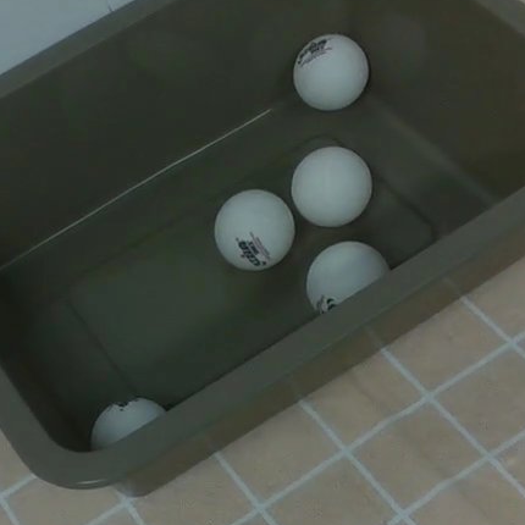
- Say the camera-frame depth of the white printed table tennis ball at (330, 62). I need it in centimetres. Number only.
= 58.9
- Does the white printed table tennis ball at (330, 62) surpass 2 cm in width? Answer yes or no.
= Yes.
